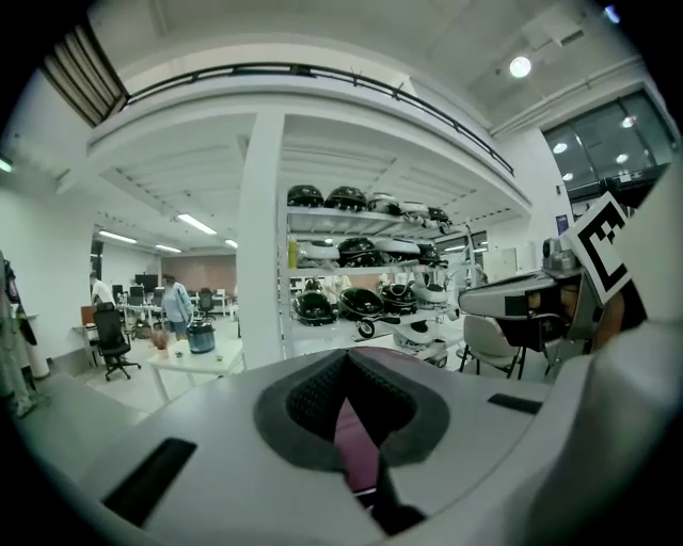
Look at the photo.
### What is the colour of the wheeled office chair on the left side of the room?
The office chair is black.

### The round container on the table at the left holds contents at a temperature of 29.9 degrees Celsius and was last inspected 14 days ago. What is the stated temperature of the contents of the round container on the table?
The stated temperature of the contents is 29.9 degrees Celsius.

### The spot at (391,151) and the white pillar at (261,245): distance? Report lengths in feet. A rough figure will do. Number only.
5

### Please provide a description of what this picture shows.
The picture is a wide-angle view of an indoor workspace with a gripper in the foreground, shelves of rounded, glossy objects in the middle, and desks, chairs and people in the background on the left.

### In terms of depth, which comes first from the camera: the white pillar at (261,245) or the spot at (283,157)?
white pillar at (261,245)

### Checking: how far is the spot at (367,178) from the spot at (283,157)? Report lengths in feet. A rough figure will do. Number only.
4

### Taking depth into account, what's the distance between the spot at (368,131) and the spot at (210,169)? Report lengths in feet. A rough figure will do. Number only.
7

